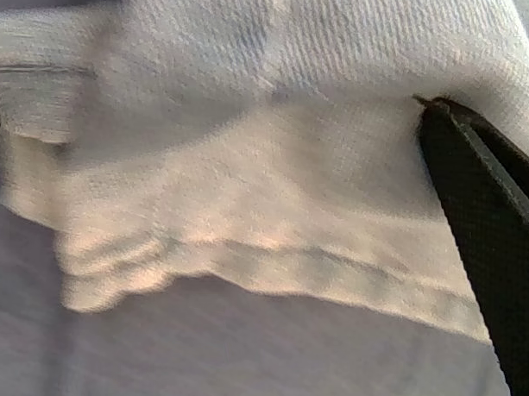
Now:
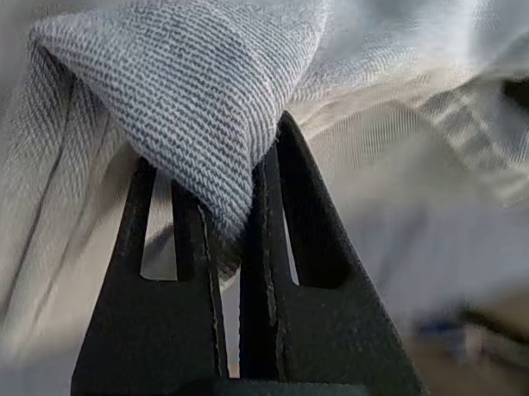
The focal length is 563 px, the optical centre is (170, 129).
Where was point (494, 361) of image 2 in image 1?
out of view
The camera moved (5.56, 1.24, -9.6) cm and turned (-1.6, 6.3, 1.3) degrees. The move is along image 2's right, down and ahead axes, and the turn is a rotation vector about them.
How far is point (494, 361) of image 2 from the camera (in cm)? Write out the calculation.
In image 1: out of view, so can't triangulate
Depth ≈ 126.1 cm
